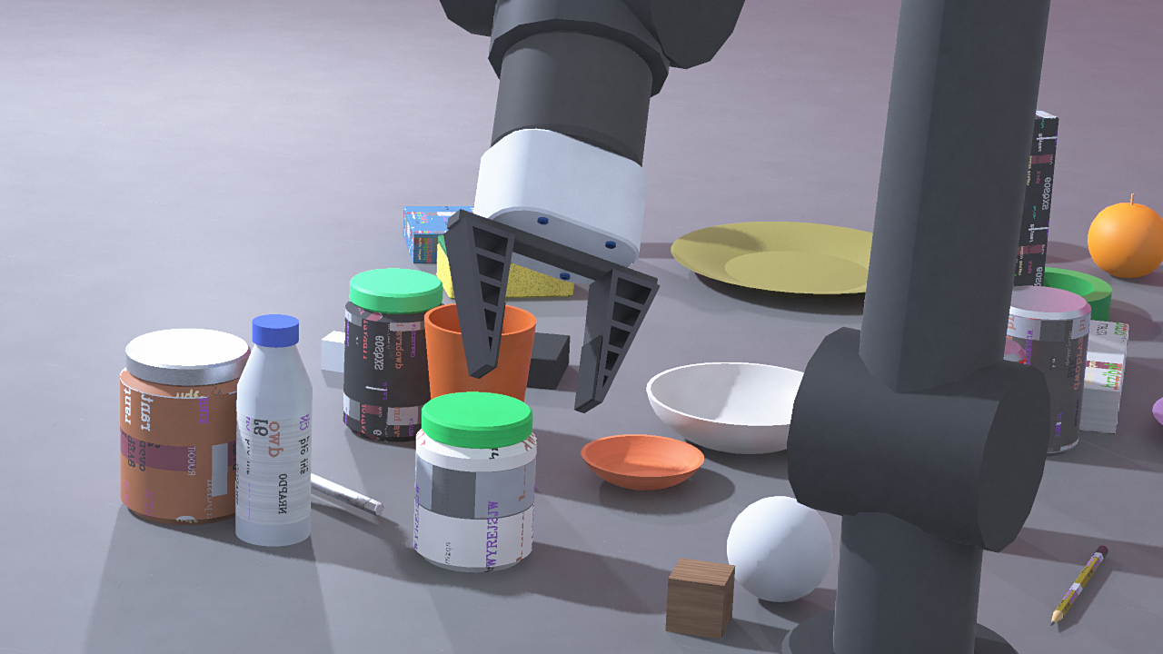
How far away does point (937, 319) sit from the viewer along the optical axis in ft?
5.440

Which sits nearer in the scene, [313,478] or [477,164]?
[313,478]

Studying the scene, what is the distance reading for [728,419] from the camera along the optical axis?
2225mm

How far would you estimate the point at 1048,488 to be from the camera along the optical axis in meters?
2.126

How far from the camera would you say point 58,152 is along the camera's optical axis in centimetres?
290.0

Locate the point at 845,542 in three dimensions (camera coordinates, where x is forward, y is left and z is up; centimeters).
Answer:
(172.2, -15.1, -12.3)

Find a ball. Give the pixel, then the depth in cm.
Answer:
[780, 549], 186.8 cm

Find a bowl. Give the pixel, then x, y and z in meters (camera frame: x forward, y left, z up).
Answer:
(642, 460), at (2.129, -0.043, -0.095)

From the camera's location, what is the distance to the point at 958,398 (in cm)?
165.7

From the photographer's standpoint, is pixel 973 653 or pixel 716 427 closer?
pixel 973 653

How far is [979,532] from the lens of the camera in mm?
1662

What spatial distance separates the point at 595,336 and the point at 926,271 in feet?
1.246

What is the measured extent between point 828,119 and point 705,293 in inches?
26.46

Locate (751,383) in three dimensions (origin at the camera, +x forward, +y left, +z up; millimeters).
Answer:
(2247, -127, -42)

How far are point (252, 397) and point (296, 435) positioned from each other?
1.52 inches

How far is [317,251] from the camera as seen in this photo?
261.4cm

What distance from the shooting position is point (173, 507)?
1977 millimetres

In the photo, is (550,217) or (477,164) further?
(477,164)

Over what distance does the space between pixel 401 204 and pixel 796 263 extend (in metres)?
0.386
